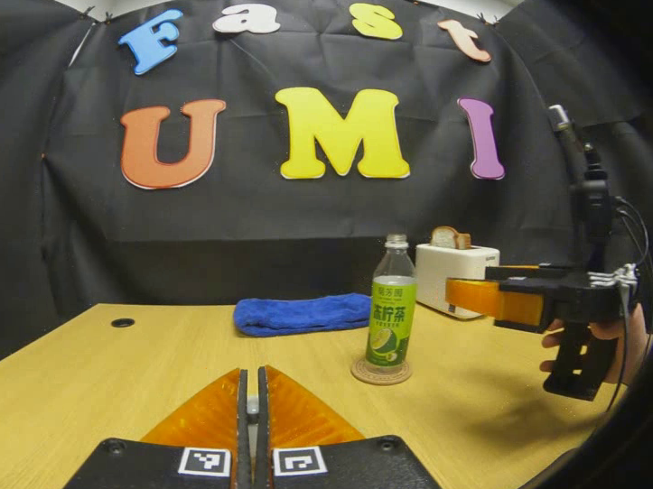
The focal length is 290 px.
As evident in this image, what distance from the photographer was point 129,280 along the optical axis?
60.9cm

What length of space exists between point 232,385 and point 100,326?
0.520 meters

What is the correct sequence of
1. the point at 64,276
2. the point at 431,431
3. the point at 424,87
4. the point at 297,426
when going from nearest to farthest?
the point at 297,426, the point at 431,431, the point at 64,276, the point at 424,87

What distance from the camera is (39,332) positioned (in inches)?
17.89

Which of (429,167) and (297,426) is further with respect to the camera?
(429,167)

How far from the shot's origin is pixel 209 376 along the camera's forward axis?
1.048 feet

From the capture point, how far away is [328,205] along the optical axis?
68.7cm

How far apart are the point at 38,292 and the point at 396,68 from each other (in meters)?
1.300

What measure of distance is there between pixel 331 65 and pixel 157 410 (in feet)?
3.112

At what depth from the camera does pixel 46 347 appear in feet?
0.908

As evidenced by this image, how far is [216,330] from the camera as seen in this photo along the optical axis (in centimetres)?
48.6

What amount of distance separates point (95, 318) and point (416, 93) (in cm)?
108.7

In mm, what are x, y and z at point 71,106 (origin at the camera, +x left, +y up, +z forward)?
(727, 508, 521)

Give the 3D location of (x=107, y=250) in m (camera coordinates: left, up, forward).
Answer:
(0.556, -0.013, 0.587)

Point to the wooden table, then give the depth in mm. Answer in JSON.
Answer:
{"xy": [79, 382], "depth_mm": 224}

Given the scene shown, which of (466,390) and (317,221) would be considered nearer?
(466,390)

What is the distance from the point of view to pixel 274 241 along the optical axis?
660mm

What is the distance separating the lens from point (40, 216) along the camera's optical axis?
49.7 centimetres
